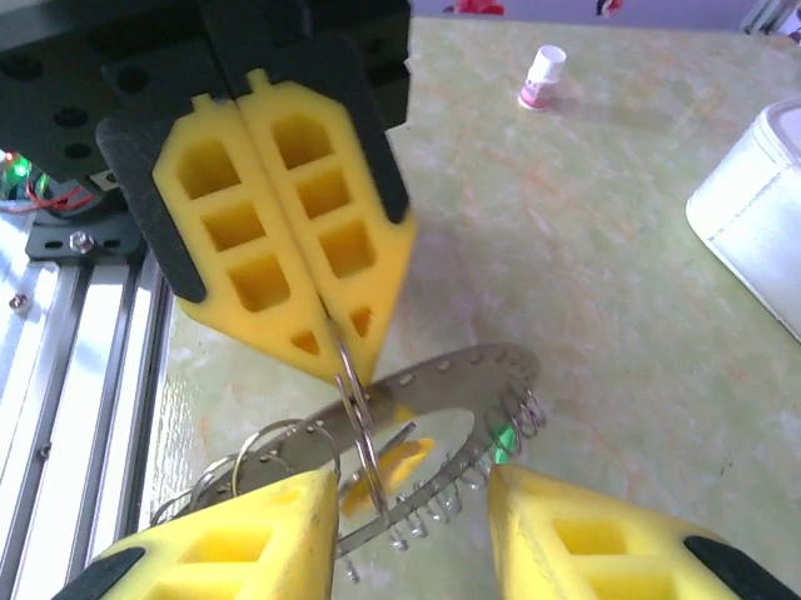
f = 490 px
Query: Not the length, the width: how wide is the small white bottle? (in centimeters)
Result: Roughly 3 centimetres
